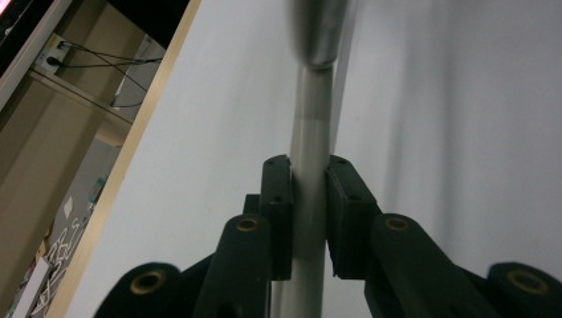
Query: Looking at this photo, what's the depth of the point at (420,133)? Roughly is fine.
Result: roughly 7 in
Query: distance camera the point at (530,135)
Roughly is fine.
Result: roughly 6 in
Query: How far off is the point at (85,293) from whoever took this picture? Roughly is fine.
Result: roughly 12 in
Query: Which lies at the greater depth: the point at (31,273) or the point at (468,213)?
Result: the point at (31,273)
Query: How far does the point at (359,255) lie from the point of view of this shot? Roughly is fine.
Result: roughly 3 in
